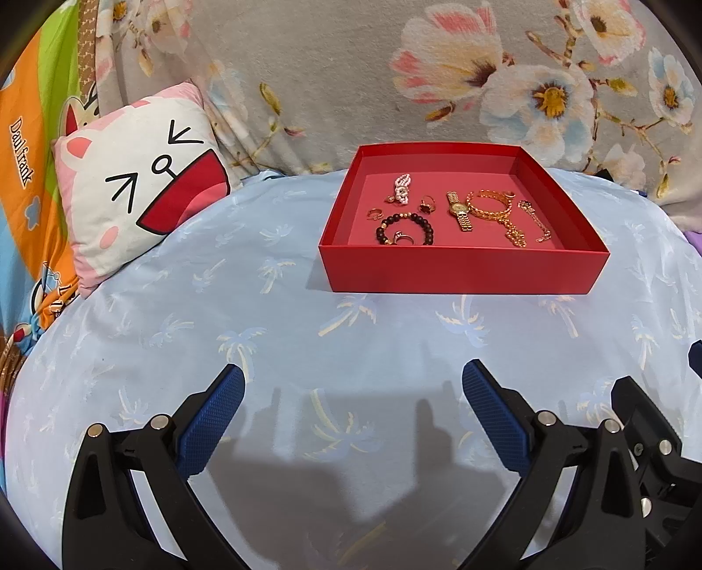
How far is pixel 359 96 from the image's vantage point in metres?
0.36

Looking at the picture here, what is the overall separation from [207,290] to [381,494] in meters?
0.24

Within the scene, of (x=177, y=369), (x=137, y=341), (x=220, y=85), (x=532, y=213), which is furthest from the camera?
(x=220, y=85)

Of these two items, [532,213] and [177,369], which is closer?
[177,369]

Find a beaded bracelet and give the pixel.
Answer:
[405,228]

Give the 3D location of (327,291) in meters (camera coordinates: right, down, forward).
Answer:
(-0.020, 0.006, 0.226)

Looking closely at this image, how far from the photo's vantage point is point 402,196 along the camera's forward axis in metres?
0.30

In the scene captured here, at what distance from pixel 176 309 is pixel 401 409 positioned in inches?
9.04

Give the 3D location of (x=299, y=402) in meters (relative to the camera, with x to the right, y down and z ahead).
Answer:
(-0.031, 0.071, 0.148)

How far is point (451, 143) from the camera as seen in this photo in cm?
32.1

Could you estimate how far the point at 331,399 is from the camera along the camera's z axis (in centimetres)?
14.8

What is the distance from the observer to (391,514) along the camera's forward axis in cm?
9.2

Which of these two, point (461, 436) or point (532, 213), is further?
point (532, 213)

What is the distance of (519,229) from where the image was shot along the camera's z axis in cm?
24.5

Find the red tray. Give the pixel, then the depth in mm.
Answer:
(464, 272), 183 mm

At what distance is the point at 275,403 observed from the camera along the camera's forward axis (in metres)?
0.15

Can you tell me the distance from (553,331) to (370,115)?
0.41 metres

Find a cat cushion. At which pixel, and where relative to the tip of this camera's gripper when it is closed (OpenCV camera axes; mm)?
(140,184), offset (-334, -193, 178)

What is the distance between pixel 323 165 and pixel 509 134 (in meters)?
0.34

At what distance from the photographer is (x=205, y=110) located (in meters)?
0.43

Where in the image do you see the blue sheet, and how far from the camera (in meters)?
(272, 333), 0.196 meters
